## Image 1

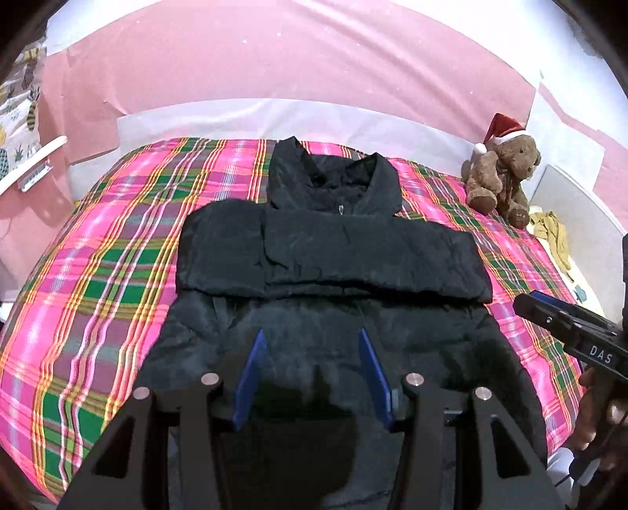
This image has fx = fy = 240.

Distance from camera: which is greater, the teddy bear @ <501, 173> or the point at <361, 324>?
the teddy bear @ <501, 173>
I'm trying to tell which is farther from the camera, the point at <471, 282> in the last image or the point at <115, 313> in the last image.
the point at <471, 282> in the last image
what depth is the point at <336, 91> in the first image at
62.6 cm
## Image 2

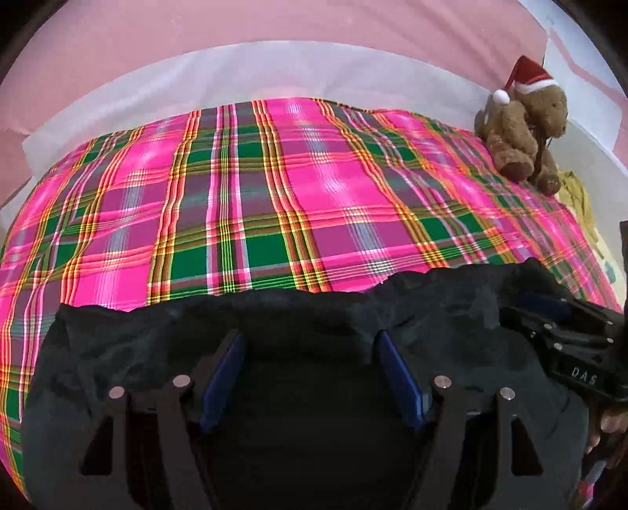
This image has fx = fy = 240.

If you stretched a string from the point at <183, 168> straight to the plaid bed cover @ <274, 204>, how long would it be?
15.1 cm
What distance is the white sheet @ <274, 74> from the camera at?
39.4 cm
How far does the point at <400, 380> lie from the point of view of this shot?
8.1 cm
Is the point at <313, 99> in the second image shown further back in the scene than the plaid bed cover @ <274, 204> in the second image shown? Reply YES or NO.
YES
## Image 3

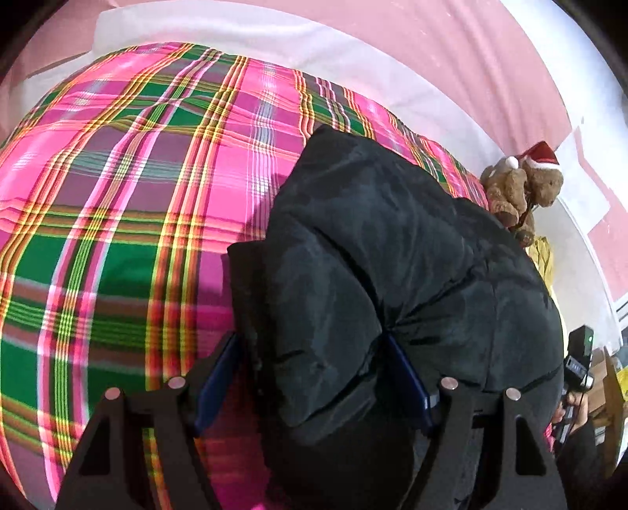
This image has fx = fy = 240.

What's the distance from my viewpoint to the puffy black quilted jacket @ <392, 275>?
11.6 cm
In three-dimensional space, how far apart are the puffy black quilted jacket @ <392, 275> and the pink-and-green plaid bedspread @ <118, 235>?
16.9 cm
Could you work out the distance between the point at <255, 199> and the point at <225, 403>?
15.7 cm
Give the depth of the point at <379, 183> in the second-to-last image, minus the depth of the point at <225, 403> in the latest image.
20.2 cm
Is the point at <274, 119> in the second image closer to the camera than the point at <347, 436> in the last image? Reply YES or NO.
NO
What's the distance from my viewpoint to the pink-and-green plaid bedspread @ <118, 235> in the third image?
12.1 cm
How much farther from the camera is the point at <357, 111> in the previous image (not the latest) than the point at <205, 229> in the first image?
18.9 cm
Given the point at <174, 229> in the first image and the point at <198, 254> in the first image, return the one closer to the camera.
the point at <198, 254> in the first image
